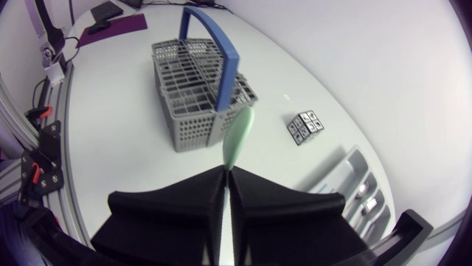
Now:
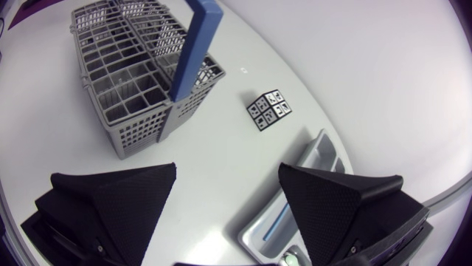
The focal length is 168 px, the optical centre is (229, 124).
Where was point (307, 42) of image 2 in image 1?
[342, 67]
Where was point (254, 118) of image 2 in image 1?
[292, 134]
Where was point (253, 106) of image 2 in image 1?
[291, 125]
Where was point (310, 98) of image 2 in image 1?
[349, 120]
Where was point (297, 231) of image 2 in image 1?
hidden
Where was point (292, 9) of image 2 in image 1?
[325, 38]
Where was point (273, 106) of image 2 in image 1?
[307, 123]
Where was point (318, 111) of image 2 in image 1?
[357, 131]
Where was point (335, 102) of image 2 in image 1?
[372, 122]
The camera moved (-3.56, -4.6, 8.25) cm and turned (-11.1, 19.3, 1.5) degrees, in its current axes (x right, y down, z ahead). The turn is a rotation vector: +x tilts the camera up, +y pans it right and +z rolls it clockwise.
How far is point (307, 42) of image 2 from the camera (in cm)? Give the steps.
Match in image 1: (342, 67)
Lens distortion: too large to triangulate
Depth by eye ~ 51.8 cm
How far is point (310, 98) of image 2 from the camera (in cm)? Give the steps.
Match in image 1: (349, 120)
Lens distortion: too large to triangulate
Depth by eye ~ 57.0 cm
